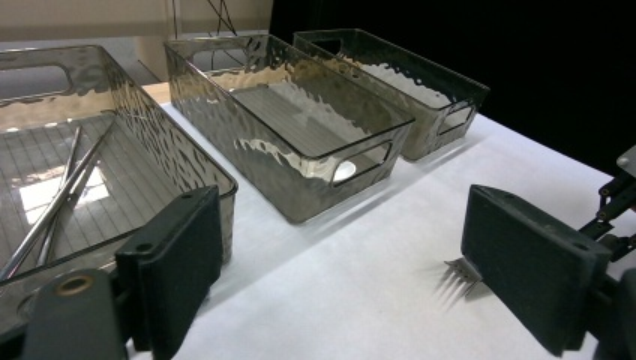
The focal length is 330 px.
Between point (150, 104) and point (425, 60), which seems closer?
point (150, 104)

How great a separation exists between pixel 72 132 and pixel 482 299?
0.424 metres

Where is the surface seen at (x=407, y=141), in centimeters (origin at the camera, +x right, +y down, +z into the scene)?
(11.1, -4.9, 40.7)

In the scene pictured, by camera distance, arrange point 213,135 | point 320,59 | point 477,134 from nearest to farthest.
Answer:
point 213,135
point 320,59
point 477,134

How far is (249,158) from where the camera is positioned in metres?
0.309

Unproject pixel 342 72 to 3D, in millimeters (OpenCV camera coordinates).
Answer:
(34, -148, 446)

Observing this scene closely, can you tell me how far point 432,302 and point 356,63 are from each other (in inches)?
18.38

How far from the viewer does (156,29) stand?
1.440 meters

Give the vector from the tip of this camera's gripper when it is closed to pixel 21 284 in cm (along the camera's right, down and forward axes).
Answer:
(-13.9, 3.8, 2.8)

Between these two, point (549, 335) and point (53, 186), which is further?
point (53, 186)

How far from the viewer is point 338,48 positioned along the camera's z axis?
58.0cm

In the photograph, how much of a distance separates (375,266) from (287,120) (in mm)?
238

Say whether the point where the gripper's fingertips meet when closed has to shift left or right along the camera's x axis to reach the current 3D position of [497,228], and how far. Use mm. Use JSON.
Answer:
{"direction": "right", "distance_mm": 34}

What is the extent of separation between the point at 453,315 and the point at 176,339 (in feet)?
0.782

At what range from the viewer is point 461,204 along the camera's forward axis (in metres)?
0.365

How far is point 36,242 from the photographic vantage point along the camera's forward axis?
8.93 inches

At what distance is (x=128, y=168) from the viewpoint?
30.8 cm

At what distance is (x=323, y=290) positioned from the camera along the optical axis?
9.82 inches

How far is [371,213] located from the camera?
12.84 inches

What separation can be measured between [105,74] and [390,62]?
0.420 metres

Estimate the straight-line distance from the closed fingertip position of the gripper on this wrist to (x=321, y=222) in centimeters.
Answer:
19.4

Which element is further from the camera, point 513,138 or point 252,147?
point 513,138

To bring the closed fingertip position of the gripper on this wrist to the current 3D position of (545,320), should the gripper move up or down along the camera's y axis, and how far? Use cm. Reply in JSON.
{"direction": "down", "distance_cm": 2.2}

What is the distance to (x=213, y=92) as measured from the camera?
1.048 feet

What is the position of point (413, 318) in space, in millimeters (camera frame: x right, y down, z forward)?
(72, 104, 245)

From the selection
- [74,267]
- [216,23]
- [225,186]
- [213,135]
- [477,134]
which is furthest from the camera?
[216,23]

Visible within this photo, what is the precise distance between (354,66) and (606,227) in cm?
32.5
